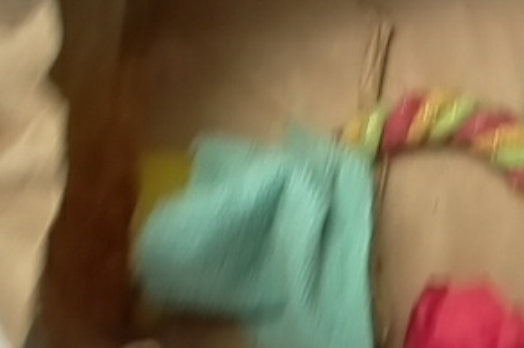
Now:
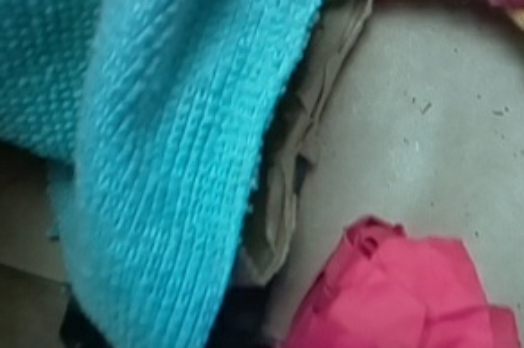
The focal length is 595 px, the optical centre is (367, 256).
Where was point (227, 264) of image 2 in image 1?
[371, 345]
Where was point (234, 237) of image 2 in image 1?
[370, 331]
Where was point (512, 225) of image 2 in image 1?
[508, 256]
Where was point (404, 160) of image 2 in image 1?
[433, 240]
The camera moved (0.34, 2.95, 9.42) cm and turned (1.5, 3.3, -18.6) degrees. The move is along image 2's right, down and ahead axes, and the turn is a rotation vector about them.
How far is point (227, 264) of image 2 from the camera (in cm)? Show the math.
Same point in image 1: (371, 345)
Lens distortion: small
Corrected for the turn = (371, 345) rotated by (-1.5, -3.3, 18.6) degrees = (306, 352)
Parallax in y = 352 − 264 = 88 px
Pixels from centre = 352 − 256 = 96 px
Depth = (focal length × move down − pixels from centre × move ahead) / parallax = (595 × 2.95 − 96 × 9.42) / 88 = (1755.25 − 904.32) / 88 = 850.93 / 88 = 9.7 cm
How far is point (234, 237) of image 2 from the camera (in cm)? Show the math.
Same point in image 1: (370, 331)
Lens distortion: small
Corrected for the turn = (370, 331) rotated by (-1.5, -3.3, 18.6) degrees = (309, 338)
Parallax in y = 338 − 237 = 101 px
Pixels from centre = 338 − 256 = 82 px
Depth = (focal length × move down − pixels from centre × move ahead) / parallax = (595 × 2.95 − 82 × 9.42) / 101 = (1755.25 − 772.44) / 101 = 982.81 / 101 = 9.7 cm
